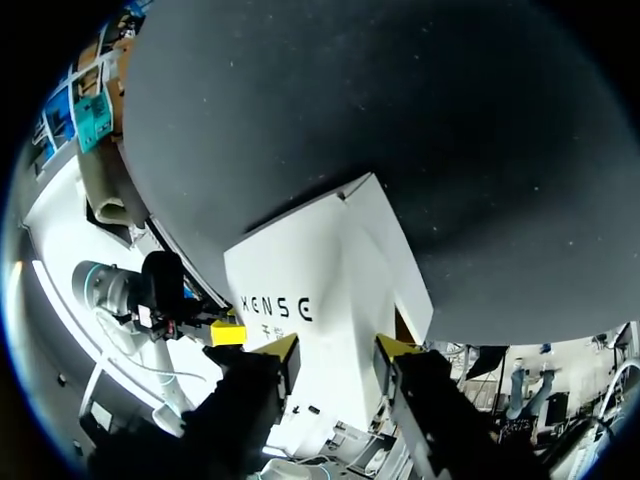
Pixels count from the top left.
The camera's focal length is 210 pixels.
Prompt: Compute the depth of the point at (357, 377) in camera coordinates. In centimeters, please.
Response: 10.8 cm

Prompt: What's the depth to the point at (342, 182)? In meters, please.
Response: 0.141 m

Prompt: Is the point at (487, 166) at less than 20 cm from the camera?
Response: yep

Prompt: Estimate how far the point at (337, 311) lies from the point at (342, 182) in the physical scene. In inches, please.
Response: 3.4 in

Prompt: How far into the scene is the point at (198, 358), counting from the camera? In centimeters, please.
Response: 213.5 cm

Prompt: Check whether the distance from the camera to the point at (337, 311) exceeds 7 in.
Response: nope

